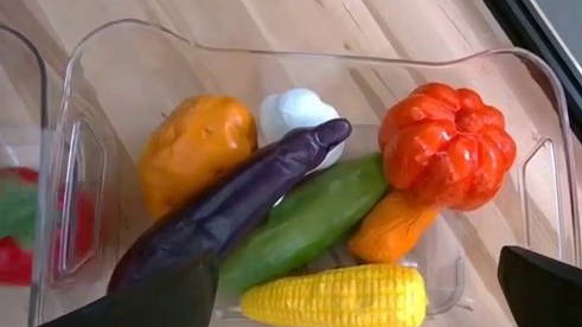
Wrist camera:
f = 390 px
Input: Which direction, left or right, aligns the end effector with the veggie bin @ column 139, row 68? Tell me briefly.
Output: Pretty sure it's left.
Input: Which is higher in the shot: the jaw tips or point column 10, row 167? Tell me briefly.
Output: In the shot, point column 10, row 167 appears higher than the jaw tips.
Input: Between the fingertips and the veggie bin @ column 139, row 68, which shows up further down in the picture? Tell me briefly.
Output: In the picture, the fingertips appear further down.
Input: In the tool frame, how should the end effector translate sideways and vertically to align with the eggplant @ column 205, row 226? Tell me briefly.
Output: Move 75 mm left and 29 mm down.
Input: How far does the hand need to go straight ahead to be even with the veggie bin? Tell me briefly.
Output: About 211 mm, forward only.
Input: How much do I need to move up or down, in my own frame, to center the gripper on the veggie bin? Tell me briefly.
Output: Should be 47 mm up.
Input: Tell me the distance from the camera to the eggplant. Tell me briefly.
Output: 202 mm from the camera.
